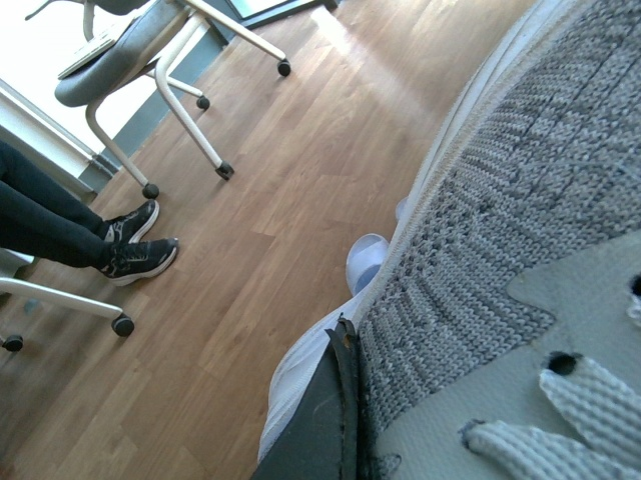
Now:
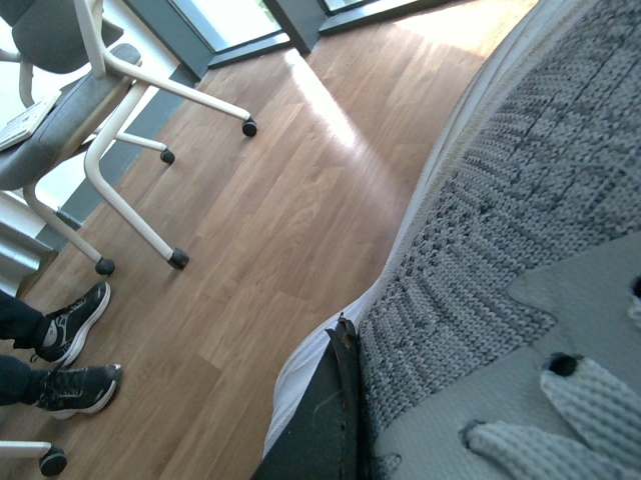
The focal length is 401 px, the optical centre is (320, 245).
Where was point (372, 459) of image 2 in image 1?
on the gripper
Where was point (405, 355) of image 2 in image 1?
on the gripper
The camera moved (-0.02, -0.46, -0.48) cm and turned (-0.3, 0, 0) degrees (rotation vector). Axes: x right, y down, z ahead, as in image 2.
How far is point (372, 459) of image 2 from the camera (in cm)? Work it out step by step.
In image 1: it moves with the camera, so can't triangulate
Estimated depth ≈ 6.6 cm
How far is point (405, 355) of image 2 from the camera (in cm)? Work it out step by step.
In image 1: it moves with the camera, so can't triangulate
Estimated depth ≈ 7.4 cm
